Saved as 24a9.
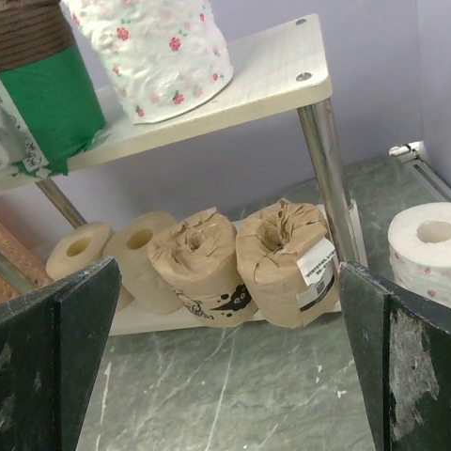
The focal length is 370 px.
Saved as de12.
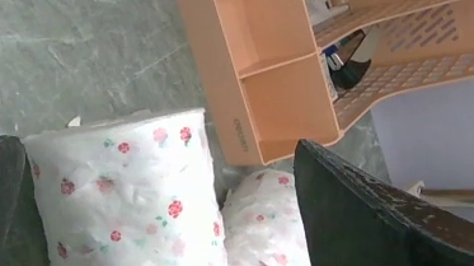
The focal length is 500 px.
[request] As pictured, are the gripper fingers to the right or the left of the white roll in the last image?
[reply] right
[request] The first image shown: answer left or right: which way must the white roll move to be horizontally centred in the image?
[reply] left
